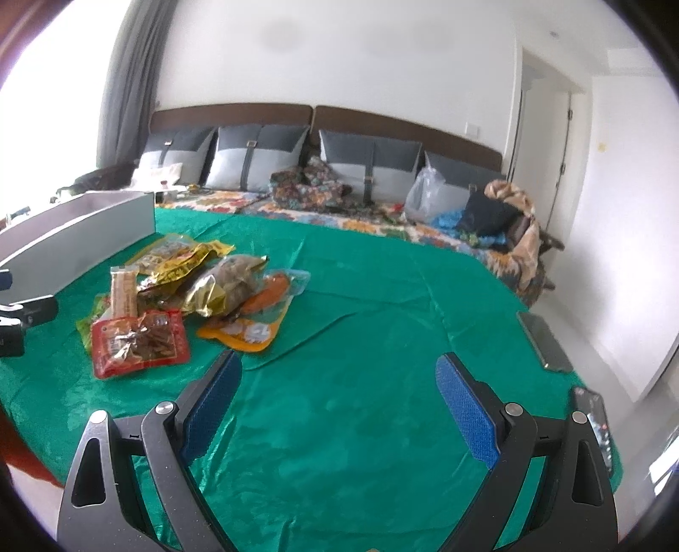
the spot at 511,280 depth from viewpoint - 99.6 cm.
farther from camera (the spot at 410,373 vs the spot at 246,138) - The spot at 246,138.
far object the spot at 279,207 vs the spot at 434,384 - The spot at 279,207.
the spot at 410,373 → the spot at 246,138 length - 146.2 cm.
3D dist the spot at 279,207 to the spot at 511,280 - 109.0 cm.
dist the spot at 329,215 to the spot at 500,253 - 82.0 cm.
